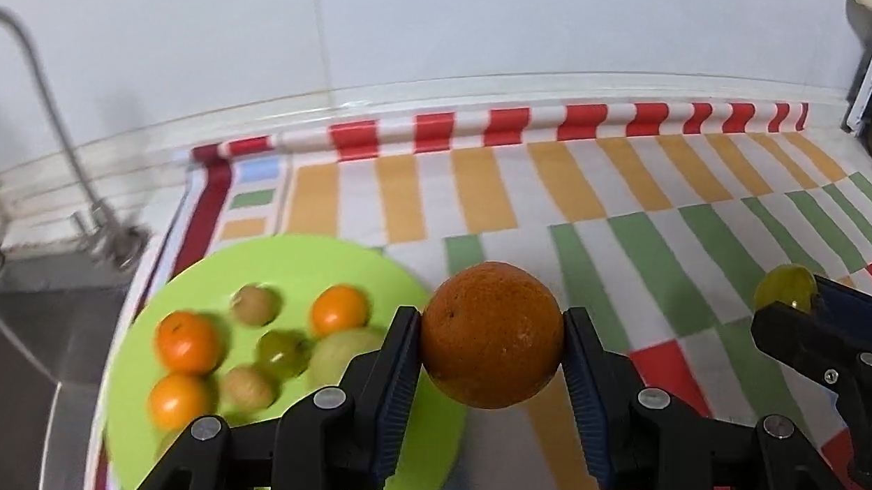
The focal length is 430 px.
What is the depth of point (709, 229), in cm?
32.0
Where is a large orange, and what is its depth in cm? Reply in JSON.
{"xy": [489, 322], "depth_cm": 10.0}
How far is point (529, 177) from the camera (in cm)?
36.0
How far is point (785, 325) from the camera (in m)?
0.117
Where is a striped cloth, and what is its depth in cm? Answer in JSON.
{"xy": [660, 230], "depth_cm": 31.7}
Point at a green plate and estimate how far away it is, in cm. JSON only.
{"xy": [295, 265], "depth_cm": 25.9}
